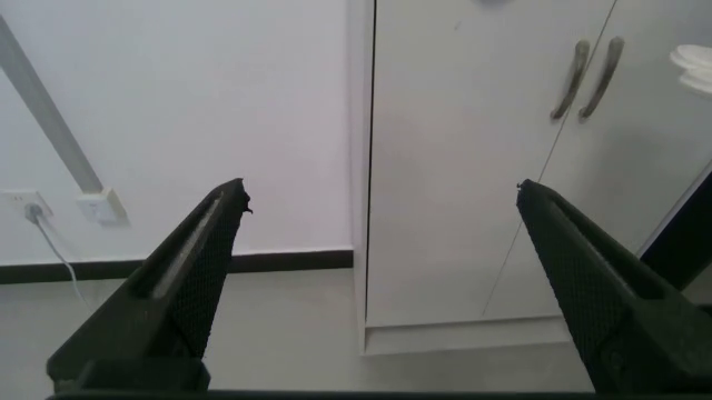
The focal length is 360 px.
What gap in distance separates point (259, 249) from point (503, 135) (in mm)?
749

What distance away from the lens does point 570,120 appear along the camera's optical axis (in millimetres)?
491

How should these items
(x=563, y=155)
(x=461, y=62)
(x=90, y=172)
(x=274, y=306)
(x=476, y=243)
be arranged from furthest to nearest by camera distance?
(x=274, y=306)
(x=90, y=172)
(x=476, y=243)
(x=563, y=155)
(x=461, y=62)

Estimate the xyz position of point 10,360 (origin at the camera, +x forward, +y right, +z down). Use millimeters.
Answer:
(887, -857, 388)

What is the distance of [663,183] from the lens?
587 millimetres

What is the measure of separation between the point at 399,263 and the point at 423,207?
0.140 m

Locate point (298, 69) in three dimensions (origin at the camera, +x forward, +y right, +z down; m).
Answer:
(0.709, -0.110, -0.268)

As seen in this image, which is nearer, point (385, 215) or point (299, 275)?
point (385, 215)

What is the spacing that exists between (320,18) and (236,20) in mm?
152

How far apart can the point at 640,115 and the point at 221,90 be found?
0.712 metres

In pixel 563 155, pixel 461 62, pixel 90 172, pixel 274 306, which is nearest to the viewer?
pixel 461 62

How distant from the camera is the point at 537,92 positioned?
45.7cm

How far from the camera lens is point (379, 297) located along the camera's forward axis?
0.722 m

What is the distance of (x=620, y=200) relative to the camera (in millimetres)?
604

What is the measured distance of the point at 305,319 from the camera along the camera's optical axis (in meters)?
0.978

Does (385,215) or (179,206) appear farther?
(179,206)

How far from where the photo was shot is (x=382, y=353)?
918mm

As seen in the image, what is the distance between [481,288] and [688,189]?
15.33 inches

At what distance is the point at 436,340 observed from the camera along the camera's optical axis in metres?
0.938

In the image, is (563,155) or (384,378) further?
(384,378)

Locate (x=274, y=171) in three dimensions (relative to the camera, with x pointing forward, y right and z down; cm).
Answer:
(85.8, -19.1, -7.9)

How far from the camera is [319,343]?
3.074 feet

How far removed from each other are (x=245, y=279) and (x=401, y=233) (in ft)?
2.050
